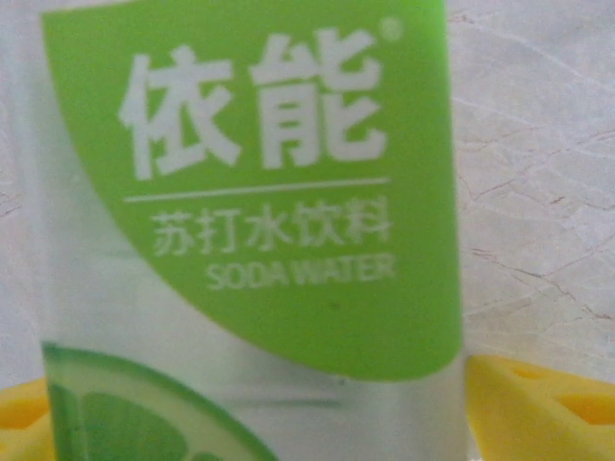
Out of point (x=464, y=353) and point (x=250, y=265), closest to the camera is point (x=250, y=265).
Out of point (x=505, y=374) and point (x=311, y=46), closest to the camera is point (x=311, y=46).
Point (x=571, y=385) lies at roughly 72 millimeters from the camera.
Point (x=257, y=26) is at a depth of 53 millimeters.
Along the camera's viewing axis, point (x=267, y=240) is 54 millimeters out.
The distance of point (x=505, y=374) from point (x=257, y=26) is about 79 millimeters.
